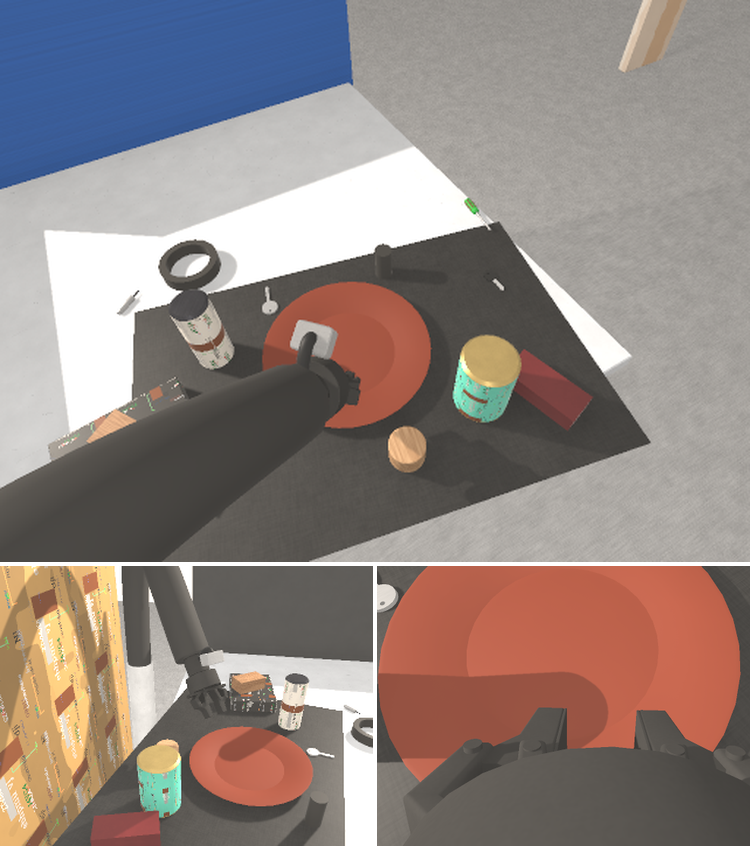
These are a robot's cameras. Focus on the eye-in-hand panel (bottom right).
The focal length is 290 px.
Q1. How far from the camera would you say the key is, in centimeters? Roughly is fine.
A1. 24 centimeters

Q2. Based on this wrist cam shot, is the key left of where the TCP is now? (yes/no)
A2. Yes

